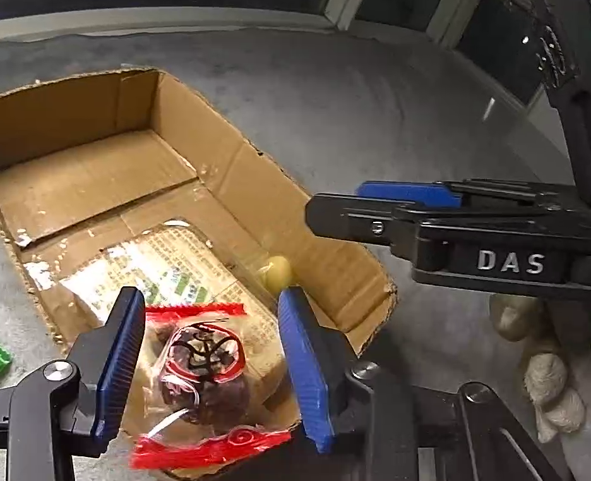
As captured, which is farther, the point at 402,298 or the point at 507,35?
the point at 507,35

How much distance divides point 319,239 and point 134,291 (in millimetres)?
162

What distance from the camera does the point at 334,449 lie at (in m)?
0.070

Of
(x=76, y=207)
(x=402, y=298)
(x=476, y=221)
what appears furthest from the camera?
(x=402, y=298)

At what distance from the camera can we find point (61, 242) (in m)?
0.217

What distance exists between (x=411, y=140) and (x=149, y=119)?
378mm

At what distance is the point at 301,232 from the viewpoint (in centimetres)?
26.5

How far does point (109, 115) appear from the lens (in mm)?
279

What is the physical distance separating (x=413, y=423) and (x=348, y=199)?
0.111 meters

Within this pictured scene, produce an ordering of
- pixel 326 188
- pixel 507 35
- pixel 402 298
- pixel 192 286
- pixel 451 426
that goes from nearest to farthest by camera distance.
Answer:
pixel 451 426 → pixel 192 286 → pixel 402 298 → pixel 326 188 → pixel 507 35

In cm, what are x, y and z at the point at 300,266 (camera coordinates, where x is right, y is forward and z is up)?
(0.4, 27.4, -1.8)

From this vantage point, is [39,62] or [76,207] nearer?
[76,207]

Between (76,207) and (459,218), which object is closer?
(459,218)

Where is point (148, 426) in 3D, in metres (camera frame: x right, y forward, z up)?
(-0.052, 0.130, -0.073)

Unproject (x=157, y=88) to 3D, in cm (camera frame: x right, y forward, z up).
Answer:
(-11.3, 29.4, 12.7)

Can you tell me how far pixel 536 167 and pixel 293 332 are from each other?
0.939 metres

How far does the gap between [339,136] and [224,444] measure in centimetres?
39.1

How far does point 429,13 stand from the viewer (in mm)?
1176

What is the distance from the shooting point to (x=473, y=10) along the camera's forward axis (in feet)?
3.896

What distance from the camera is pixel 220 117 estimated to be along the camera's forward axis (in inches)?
10.71

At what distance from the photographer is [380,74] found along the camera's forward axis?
27.41 inches

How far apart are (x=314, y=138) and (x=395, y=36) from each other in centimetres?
79.8

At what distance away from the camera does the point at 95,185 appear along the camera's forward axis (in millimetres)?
256
